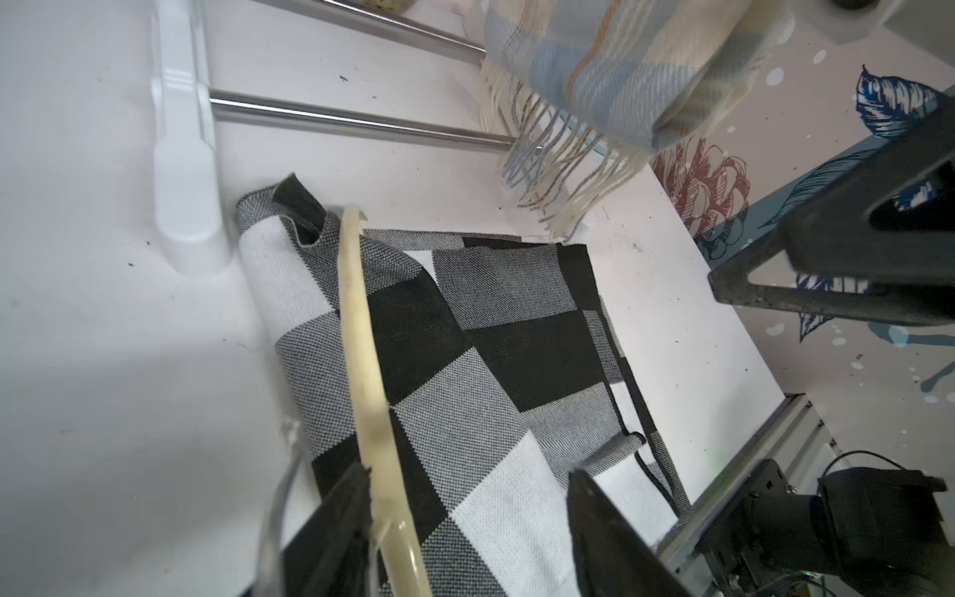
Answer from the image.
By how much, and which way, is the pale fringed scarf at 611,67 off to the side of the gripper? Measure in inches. 3.9 in to the right
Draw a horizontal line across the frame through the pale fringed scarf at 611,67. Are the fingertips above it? no
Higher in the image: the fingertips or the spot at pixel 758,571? the fingertips
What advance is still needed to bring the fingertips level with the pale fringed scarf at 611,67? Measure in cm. about 21.6 cm
